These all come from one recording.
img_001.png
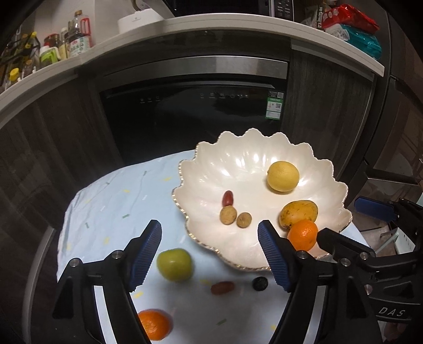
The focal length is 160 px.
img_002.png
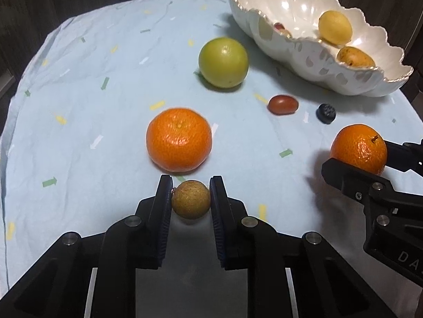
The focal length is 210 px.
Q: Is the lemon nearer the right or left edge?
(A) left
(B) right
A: (B)
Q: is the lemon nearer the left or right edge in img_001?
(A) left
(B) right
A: (B)
